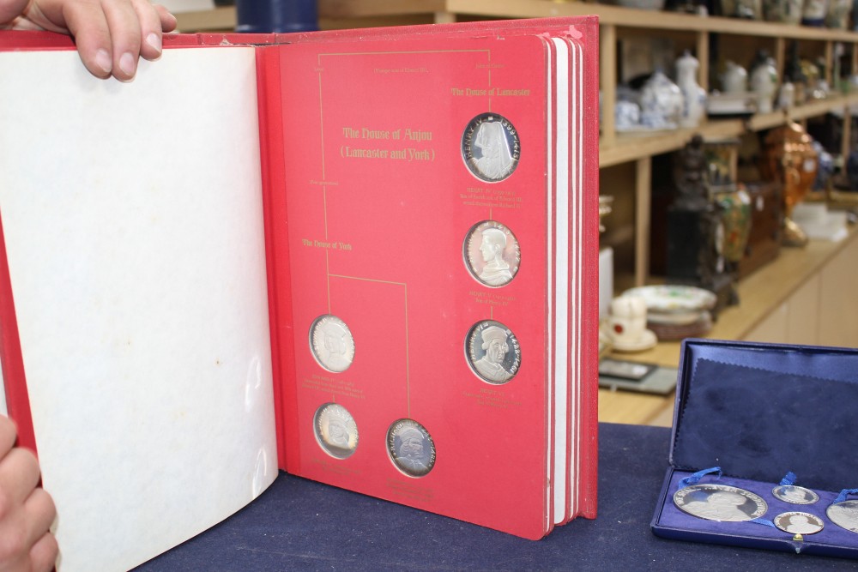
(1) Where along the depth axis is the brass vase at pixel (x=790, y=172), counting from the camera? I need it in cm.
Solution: 286.6 cm
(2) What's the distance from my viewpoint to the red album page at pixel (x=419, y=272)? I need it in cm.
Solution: 84.9 cm
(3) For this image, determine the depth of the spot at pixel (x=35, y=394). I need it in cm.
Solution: 76.8 cm
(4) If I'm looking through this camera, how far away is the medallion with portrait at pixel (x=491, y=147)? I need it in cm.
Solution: 80.5 cm
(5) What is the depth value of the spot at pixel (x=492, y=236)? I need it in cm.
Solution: 81.6 cm
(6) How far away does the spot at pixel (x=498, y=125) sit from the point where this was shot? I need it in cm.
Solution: 80.1 cm
